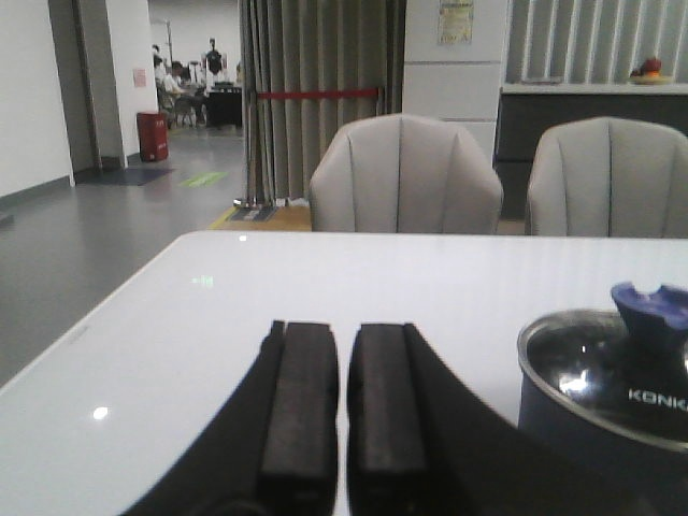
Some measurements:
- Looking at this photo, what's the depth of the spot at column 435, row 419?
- About 8.1 centimeters from the camera.
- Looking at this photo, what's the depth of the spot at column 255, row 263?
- About 78.5 centimeters from the camera.
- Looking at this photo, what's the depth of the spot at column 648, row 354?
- About 33.5 centimeters from the camera.
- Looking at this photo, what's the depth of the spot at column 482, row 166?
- About 131.5 centimeters from the camera.
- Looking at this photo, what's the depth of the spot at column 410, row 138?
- About 140.3 centimeters from the camera.
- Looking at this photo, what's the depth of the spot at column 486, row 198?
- About 128.9 centimeters from the camera.
